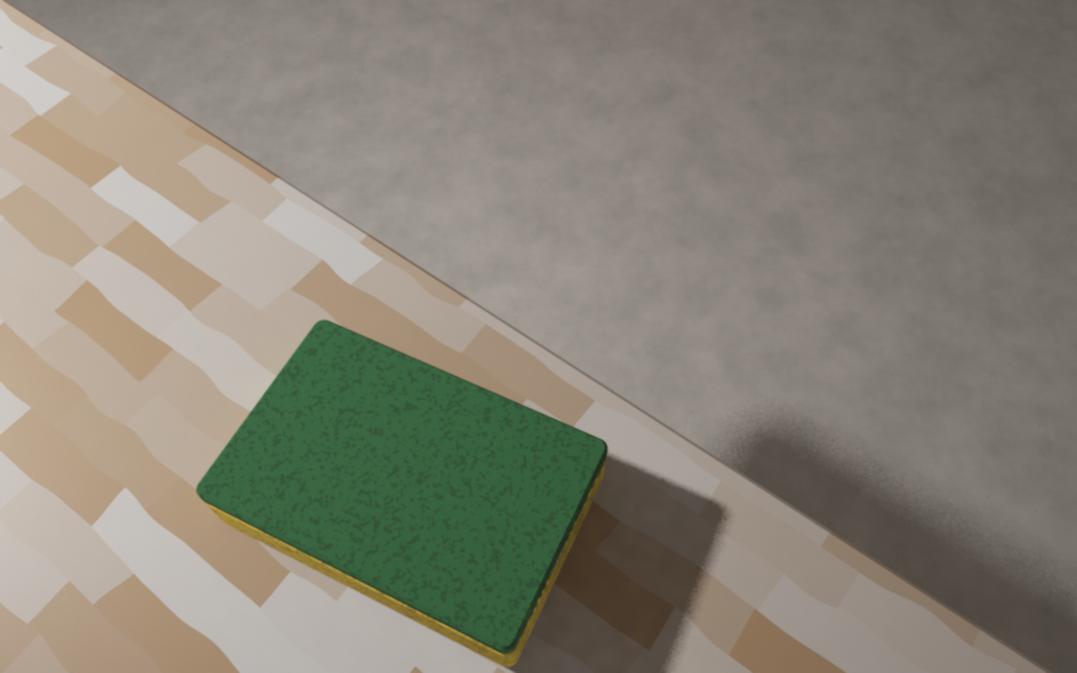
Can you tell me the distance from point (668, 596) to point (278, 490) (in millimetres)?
123

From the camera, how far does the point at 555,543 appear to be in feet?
0.805

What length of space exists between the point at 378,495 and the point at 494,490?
0.034 m

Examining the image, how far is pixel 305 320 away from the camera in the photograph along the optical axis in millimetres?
316

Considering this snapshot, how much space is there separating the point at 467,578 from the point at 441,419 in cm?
5.1

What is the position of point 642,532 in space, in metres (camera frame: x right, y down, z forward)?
(0.033, 0.063, 0.274)

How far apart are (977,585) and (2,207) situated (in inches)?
40.31

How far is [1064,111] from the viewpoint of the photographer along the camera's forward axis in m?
1.381

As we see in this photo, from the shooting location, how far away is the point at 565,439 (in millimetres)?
262

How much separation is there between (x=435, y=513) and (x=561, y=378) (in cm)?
7.5

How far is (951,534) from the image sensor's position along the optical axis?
1.016 meters

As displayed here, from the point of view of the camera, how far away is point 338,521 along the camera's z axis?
24.9 cm

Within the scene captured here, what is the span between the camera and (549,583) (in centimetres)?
25.0

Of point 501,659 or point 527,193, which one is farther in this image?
point 527,193

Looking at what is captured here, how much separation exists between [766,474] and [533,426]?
853 mm

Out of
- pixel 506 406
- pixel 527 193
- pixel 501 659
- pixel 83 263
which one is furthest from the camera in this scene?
pixel 527 193

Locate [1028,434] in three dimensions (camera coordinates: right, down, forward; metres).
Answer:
(0.623, 0.125, 1.084)

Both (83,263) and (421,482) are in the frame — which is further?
(83,263)

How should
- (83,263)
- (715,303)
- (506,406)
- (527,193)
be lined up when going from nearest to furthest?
(506,406), (83,263), (715,303), (527,193)

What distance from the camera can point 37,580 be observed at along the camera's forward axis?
0.266m

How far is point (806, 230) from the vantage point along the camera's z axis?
125.5 cm

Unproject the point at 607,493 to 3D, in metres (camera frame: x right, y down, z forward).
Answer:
(0.023, 0.052, 0.281)
